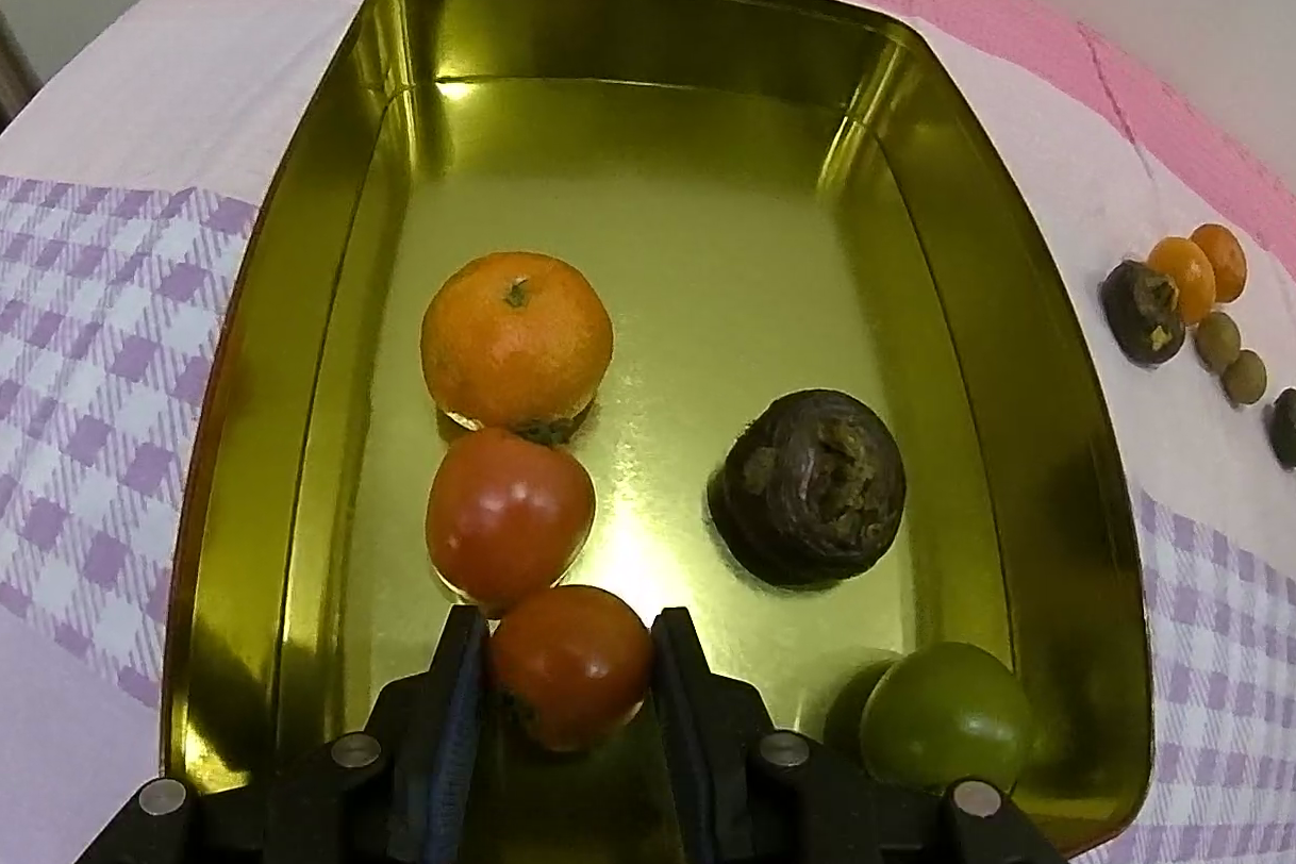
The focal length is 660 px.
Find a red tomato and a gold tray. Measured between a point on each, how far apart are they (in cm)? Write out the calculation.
Red tomato: at (577, 678), depth ~ 10.3 cm
Gold tray: at (1056, 332), depth ~ 12.0 cm
Difference across the image ~ 12.9 cm
Depth difference = 12.0 - 10.3 = 1.7 cm
Distance = sqrt(difference across the image**2 + depth difference**2) = sqrt(12.9**2 + 1.7**2) = 13.0 cm
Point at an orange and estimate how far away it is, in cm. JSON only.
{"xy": [518, 353], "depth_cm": 12.6}
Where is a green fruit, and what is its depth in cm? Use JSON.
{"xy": [949, 715], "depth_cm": 10.0}
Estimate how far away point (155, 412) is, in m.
0.147
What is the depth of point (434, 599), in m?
0.135
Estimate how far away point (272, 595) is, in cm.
12.3
